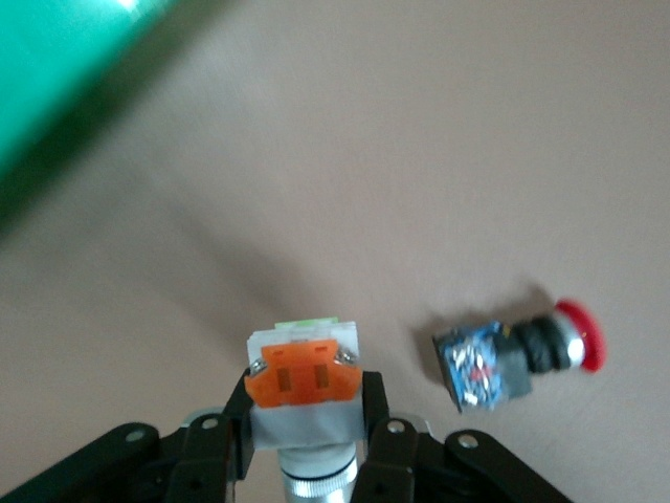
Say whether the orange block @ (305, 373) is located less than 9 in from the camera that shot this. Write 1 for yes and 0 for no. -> 1
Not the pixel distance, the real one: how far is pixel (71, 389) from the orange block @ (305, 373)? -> 6.6 in
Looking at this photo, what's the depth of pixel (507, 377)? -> 7.6 in
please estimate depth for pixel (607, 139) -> 8.5 in
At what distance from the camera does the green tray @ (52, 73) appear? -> 8.1 in
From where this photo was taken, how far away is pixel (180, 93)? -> 8.2 in
